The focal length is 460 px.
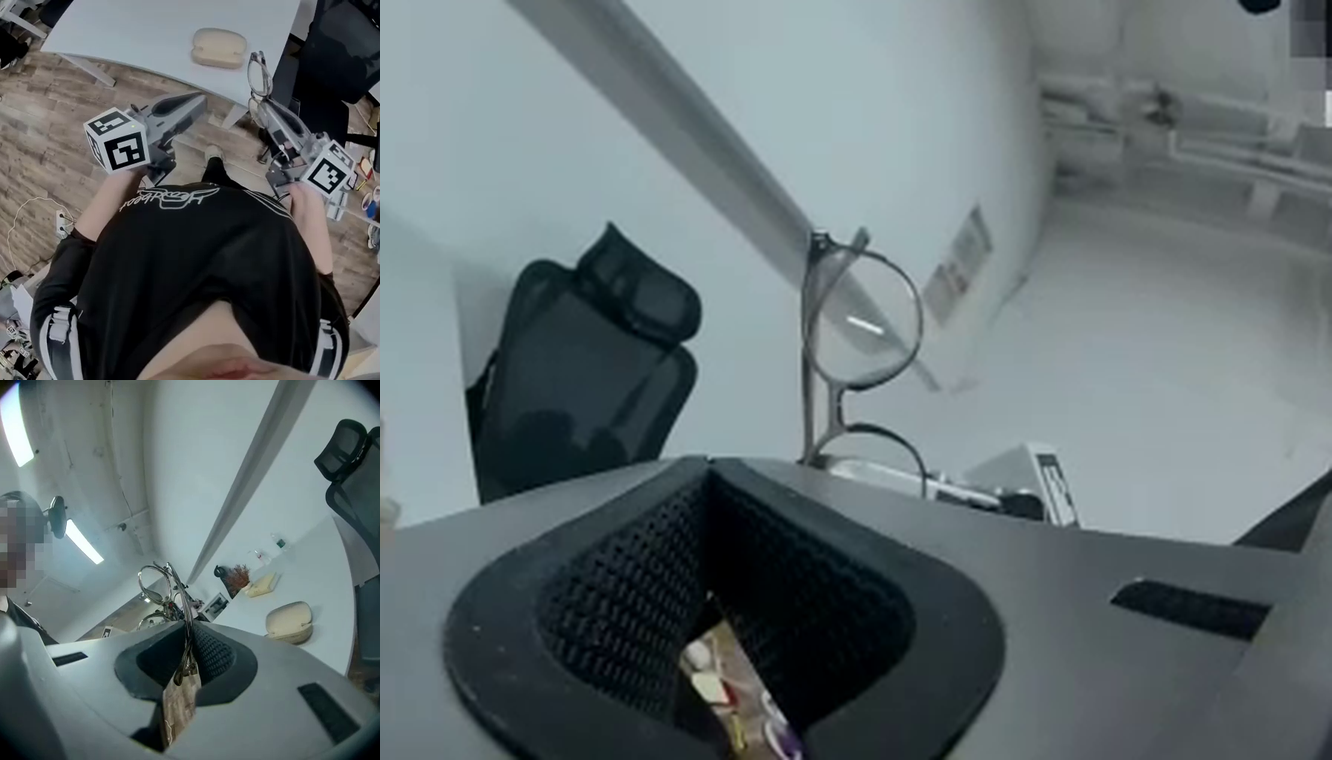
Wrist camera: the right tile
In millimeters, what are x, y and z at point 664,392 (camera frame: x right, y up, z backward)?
(-435, -44, -1016)

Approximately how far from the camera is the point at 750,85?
997 millimetres

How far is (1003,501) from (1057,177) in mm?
3141

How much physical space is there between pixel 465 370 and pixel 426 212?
44.9cm

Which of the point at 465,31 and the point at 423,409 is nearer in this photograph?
the point at 423,409

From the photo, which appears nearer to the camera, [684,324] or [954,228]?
[684,324]

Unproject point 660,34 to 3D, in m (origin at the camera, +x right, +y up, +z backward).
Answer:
(-0.395, 0.759, -0.752)

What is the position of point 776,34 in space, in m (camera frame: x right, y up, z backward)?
(-0.158, 0.895, -0.970)

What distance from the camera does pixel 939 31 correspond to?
1443mm

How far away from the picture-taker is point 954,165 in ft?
6.120

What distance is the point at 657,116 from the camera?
38.34 inches

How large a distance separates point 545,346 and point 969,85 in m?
1.883

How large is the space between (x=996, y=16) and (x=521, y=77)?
1.978 metres

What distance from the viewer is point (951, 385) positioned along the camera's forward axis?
2.840 meters

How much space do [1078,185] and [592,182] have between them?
9.549 feet

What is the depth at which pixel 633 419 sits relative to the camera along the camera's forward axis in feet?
3.085

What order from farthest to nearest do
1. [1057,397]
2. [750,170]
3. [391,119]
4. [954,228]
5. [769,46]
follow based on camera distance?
[1057,397] > [954,228] > [750,170] > [769,46] > [391,119]

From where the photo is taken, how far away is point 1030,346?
2.756 meters

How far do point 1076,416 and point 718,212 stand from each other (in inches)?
84.38

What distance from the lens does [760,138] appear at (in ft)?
3.595

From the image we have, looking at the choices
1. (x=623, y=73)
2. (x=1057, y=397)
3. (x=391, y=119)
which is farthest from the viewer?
(x=1057, y=397)

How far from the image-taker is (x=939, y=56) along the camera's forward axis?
4.911ft

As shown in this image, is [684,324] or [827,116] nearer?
[684,324]
